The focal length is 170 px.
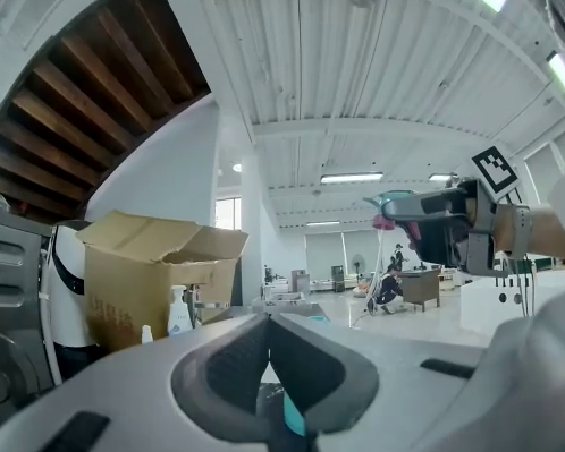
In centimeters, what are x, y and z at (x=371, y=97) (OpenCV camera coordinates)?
(110.4, -154.4, 170.5)

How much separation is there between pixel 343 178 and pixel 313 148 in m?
0.701

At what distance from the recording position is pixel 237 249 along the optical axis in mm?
1001

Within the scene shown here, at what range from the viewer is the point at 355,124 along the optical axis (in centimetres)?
195.6

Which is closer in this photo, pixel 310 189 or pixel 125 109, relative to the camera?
pixel 125 109

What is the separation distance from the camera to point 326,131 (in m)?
1.991

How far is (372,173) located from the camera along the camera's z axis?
2743 mm

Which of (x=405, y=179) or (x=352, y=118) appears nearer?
(x=352, y=118)

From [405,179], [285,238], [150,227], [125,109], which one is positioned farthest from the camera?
[285,238]

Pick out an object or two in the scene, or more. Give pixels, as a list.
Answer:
- teal bottle (293, 412)

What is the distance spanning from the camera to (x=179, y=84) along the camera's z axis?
3.701ft

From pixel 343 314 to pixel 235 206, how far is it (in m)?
3.746

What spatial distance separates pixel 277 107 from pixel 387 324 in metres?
3.514

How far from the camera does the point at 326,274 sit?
16.222 feet

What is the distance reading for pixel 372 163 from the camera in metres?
2.986

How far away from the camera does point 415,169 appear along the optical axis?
3.078 meters

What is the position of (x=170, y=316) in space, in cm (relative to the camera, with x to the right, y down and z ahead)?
(-28.0, 23.2, 34.8)

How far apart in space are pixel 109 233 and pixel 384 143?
3341 millimetres
